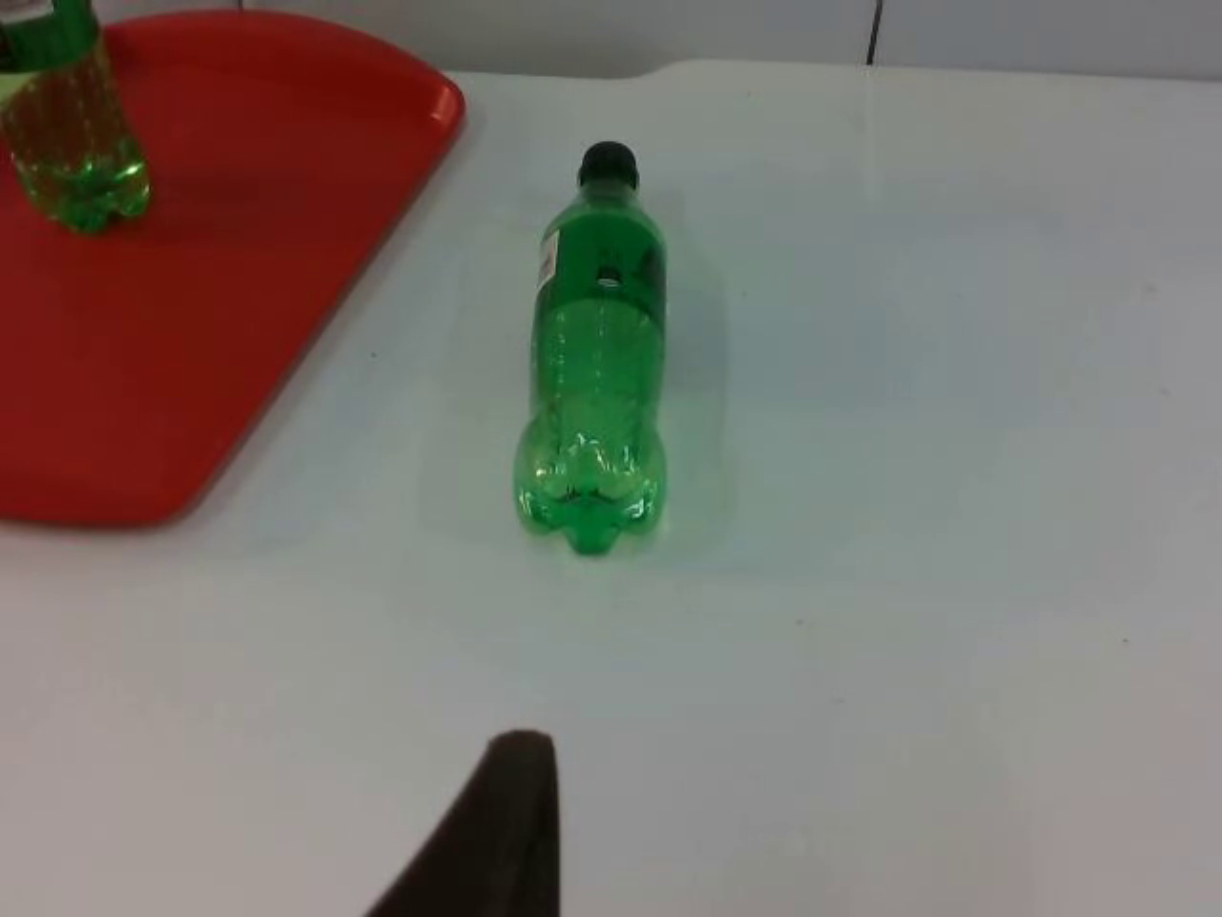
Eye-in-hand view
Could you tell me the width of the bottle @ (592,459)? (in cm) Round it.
About 6 cm, judging by the image.
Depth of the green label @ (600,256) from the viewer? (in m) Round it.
0.51 m, roughly.
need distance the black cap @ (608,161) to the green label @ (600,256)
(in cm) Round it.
It comes to 10 cm.
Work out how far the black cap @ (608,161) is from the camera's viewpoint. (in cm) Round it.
Depth: 60 cm.
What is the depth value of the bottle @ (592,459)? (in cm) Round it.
Depth: 45 cm.
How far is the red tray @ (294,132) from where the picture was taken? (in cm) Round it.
68 cm.
